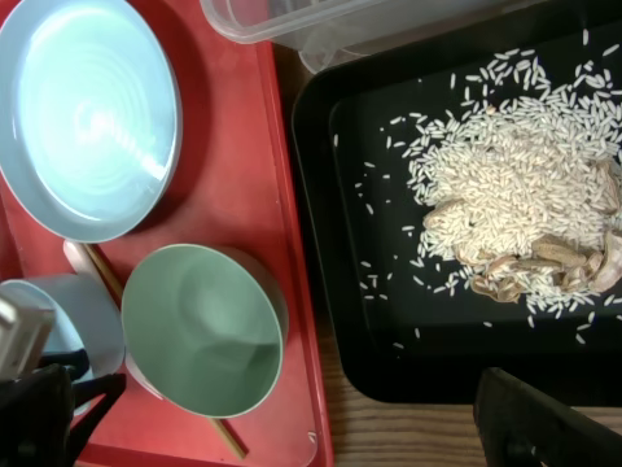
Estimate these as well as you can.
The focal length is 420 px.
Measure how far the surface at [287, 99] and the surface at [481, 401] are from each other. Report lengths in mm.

214 mm.

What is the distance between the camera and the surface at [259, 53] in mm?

260 mm.

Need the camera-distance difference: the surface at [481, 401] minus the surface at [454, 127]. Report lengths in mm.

-143 mm.

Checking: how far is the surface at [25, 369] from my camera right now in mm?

230 mm.

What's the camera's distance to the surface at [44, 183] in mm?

334 mm.

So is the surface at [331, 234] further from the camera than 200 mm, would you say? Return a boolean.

True

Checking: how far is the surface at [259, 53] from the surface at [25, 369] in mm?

236 mm.

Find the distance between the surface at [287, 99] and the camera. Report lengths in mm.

264 mm.

